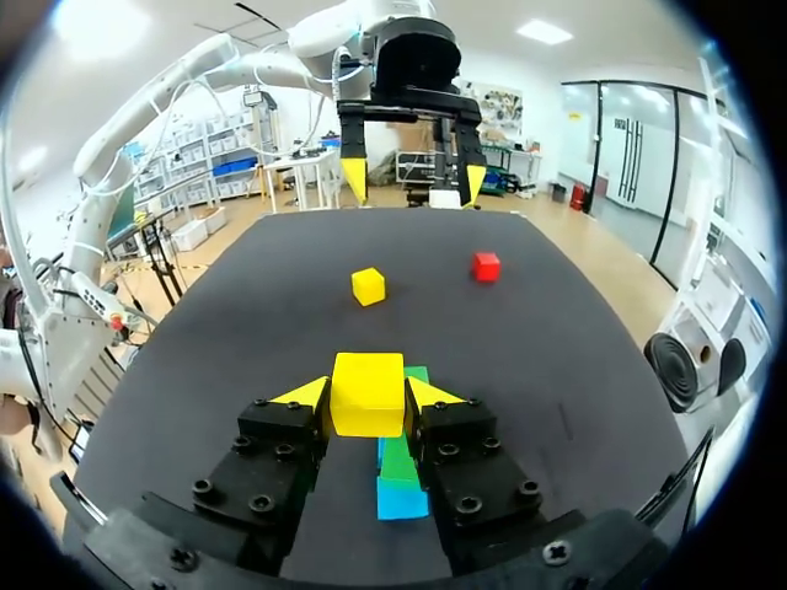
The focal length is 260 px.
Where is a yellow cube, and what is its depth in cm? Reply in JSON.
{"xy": [367, 282], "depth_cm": 30.4}
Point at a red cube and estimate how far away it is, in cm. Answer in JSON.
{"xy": [485, 261], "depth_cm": 33.9}
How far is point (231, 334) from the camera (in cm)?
27.1
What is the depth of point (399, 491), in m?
0.12
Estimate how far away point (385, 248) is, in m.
0.43
